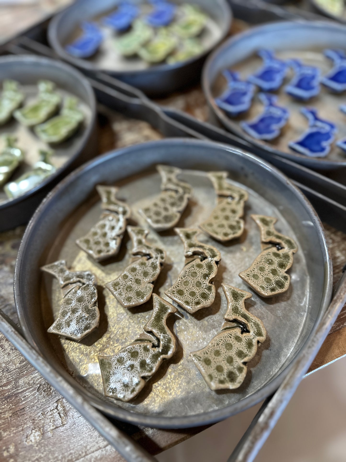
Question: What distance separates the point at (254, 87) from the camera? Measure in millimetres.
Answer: Close to 485 millimetres.

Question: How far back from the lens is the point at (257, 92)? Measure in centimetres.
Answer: Close to 48.5 centimetres.

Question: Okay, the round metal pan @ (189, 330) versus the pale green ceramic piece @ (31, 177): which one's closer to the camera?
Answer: Pretty sure it's the round metal pan.

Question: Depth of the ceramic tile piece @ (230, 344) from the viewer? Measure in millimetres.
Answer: Looks like 298 millimetres.

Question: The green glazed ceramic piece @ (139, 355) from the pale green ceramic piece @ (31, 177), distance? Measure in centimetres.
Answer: I'd say 20.8 centimetres.

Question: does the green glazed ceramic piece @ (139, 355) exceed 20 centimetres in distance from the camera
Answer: Yep

